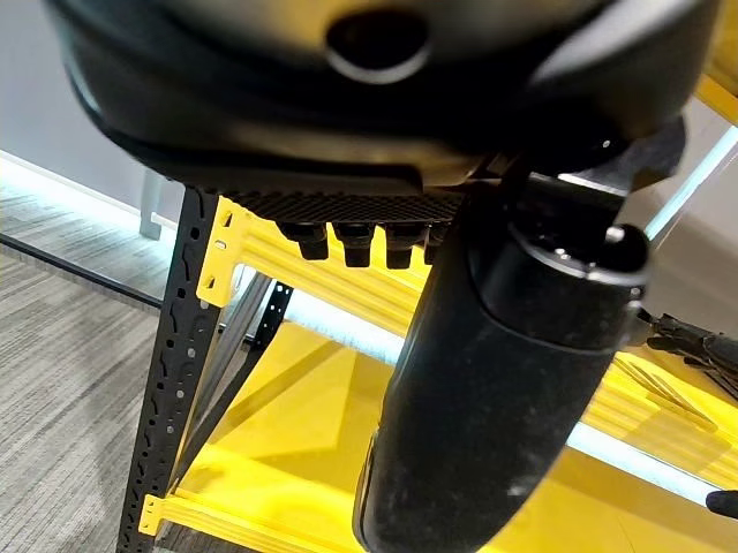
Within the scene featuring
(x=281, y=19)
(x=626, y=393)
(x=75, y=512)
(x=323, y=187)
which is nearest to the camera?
(x=281, y=19)

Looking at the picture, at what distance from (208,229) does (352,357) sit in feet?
1.736

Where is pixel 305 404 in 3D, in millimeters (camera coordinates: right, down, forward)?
(-138, 193, 603)

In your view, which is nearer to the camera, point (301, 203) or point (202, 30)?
point (202, 30)

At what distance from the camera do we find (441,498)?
0.077 m

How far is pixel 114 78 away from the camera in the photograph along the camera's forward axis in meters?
0.042

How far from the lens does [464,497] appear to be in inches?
2.96

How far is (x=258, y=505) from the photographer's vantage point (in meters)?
0.435

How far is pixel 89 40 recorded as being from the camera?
0.128ft

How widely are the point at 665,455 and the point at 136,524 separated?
0.601 m

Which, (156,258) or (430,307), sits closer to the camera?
(430,307)

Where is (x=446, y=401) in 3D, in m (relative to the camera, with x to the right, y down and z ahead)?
(0.012, 0.021, 0.066)

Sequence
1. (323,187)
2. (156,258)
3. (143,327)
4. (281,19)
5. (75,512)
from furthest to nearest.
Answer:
1. (156,258)
2. (143,327)
3. (75,512)
4. (323,187)
5. (281,19)

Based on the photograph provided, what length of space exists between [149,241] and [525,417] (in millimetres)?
1459

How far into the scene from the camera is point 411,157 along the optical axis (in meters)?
0.051

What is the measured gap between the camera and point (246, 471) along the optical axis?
1.522 feet

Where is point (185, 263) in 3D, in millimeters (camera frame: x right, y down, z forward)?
(-179, -27, 312)

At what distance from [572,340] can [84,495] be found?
0.779 meters

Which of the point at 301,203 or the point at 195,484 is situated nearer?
the point at 301,203

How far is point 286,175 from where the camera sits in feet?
0.181

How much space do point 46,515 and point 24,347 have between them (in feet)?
1.289

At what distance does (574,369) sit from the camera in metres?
0.059

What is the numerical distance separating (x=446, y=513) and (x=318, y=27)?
90mm
